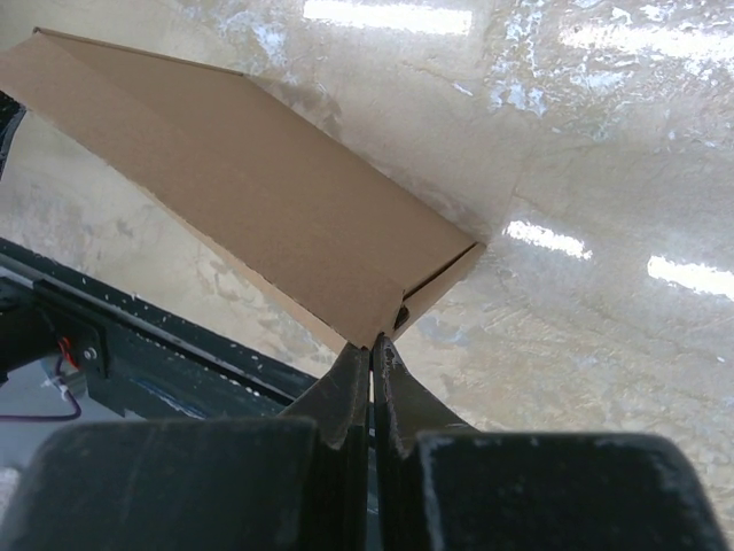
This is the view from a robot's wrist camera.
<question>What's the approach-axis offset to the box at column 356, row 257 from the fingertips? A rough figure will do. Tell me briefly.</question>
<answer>That'd be 1 in.</answer>
